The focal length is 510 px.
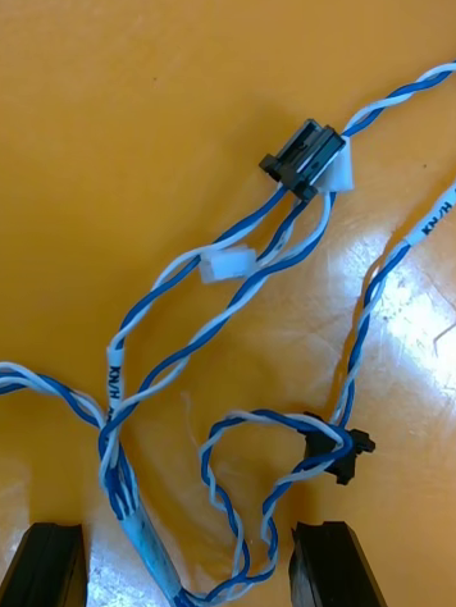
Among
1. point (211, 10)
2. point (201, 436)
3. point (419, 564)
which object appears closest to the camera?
point (211, 10)

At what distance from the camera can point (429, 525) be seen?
11.6cm

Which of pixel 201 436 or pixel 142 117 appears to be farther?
pixel 201 436

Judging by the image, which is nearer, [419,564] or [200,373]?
[200,373]

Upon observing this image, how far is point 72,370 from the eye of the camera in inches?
3.51

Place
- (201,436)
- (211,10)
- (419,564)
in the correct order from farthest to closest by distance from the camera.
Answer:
(419,564) > (201,436) > (211,10)

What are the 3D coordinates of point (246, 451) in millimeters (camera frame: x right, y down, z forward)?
(4, 29, 101)

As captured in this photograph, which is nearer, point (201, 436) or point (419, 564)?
point (201, 436)

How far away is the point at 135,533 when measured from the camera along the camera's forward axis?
0.10 m

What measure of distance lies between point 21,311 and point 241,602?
0.08 metres

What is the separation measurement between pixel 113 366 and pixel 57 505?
3.4cm

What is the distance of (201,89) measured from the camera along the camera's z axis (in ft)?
0.25

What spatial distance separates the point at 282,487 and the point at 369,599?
0.084 feet

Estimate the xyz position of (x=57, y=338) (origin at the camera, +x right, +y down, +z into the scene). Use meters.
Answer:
(-0.030, 0.006, 0.087)

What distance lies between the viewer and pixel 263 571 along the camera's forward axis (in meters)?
0.11

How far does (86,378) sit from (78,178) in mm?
35

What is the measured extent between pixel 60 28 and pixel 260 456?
0.08 meters

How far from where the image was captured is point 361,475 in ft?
0.35

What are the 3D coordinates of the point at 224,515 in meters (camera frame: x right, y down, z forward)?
(-0.001, 0.044, 0.105)

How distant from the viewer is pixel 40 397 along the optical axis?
0.09 metres

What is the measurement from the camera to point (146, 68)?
0.07 metres

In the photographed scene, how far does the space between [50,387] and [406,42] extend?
0.08 m

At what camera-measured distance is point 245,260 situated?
8.4 cm
